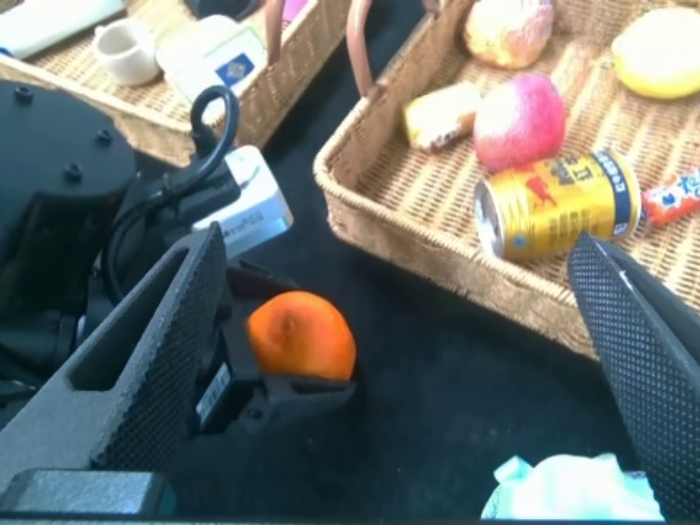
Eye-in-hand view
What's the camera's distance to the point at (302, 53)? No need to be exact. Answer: Roughly 44 cm.
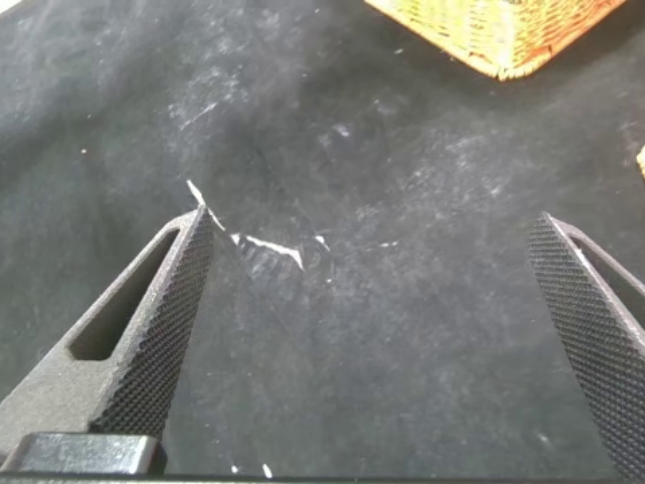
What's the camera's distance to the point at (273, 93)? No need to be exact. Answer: Roughly 37 cm.
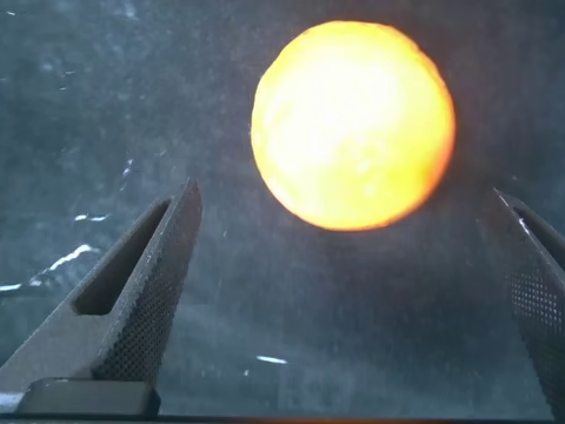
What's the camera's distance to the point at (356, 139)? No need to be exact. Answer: Roughly 11 cm.
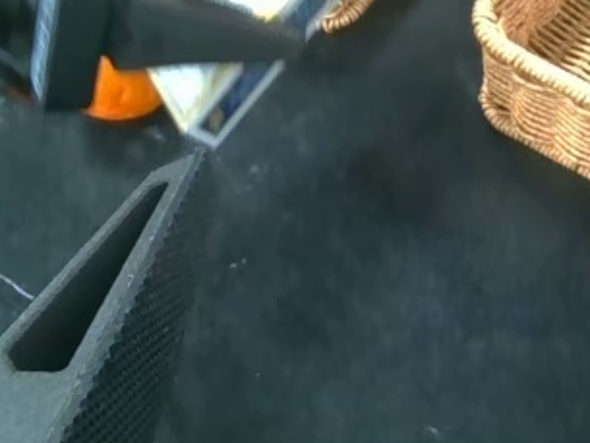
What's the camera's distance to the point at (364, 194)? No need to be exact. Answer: Roughly 33 cm.
